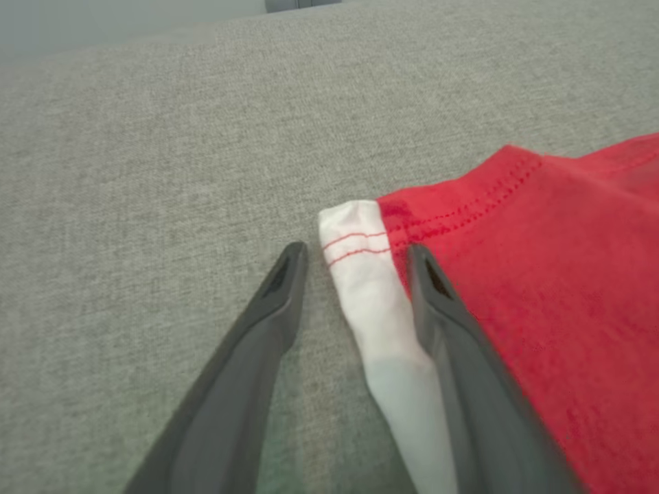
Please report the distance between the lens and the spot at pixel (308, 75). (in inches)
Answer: 5.7 in
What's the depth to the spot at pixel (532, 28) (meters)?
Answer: 0.159 m
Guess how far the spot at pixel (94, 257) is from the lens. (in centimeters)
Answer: 10.5 cm
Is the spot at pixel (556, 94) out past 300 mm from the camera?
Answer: nope
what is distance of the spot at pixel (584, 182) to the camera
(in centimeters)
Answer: 10.2 cm
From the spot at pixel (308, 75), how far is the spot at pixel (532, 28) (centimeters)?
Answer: 11.9 cm
